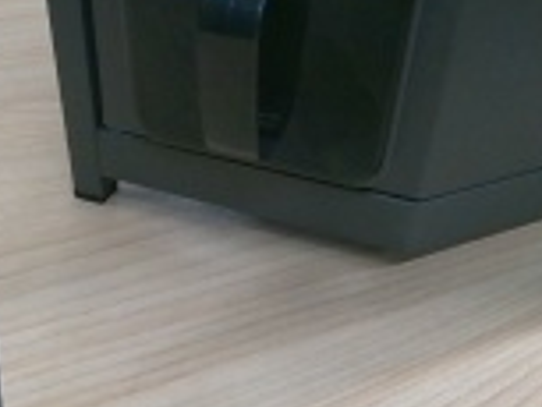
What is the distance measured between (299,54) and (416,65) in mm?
32

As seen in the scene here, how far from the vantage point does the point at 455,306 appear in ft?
0.808

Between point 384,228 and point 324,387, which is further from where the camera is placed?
point 384,228

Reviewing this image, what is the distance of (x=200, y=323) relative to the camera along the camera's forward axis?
0.232 m

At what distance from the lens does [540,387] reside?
8.59 inches

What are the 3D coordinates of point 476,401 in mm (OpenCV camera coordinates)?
(57, 55, 212)

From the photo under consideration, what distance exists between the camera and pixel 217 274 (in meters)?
0.253

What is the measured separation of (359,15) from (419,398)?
10.5 cm

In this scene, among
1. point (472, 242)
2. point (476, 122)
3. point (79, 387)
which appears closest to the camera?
point (79, 387)

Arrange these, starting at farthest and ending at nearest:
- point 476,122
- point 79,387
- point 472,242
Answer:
point 472,242, point 476,122, point 79,387

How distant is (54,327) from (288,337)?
0.070 metres

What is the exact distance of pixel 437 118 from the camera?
227 millimetres

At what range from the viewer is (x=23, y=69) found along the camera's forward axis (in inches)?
14.84

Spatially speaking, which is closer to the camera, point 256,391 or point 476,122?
point 256,391

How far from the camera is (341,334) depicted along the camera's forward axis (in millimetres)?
232

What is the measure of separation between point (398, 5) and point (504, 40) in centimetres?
3.8

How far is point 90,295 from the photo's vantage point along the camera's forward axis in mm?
241

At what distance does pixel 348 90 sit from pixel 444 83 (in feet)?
0.087

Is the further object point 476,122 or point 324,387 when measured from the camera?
point 476,122

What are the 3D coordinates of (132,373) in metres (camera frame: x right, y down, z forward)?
(-0.039, 0.048, 0.214)

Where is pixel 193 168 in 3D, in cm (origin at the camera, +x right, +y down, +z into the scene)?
(-2.7, -1.2, 26.1)

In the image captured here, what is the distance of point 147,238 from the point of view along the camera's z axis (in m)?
0.268

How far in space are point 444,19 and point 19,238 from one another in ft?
0.511
